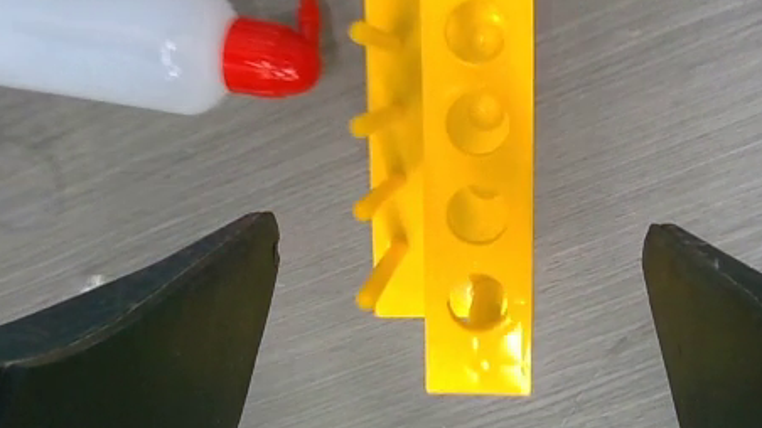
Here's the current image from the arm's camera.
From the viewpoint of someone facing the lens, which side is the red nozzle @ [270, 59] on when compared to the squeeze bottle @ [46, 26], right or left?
left
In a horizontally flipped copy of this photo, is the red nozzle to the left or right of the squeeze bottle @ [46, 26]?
left
